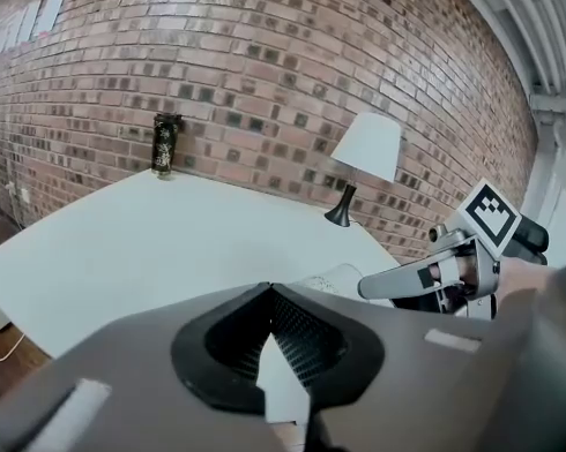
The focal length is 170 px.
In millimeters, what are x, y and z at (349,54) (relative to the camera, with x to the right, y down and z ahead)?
(258, -605, 434)

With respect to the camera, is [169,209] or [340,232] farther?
[340,232]

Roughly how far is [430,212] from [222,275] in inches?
43.49

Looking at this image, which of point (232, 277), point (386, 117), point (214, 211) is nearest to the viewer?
point (232, 277)

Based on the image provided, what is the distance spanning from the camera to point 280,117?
1.711ft

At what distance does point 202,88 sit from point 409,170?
91.9 centimetres

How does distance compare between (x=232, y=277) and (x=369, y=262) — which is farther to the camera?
(x=369, y=262)

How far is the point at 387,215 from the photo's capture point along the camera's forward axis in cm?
78.8

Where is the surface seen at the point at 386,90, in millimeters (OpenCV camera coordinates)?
(422, -515, 511)

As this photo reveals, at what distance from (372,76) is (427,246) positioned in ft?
3.400

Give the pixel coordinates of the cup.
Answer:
(330, 279)

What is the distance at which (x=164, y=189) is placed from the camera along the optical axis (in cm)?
40.7

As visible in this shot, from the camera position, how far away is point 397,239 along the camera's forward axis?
88.1 cm

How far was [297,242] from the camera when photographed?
40.9 cm

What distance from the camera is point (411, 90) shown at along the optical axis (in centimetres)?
51.7

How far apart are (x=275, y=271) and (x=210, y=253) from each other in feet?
0.375

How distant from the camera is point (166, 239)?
0.265 metres

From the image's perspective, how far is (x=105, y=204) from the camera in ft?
0.847
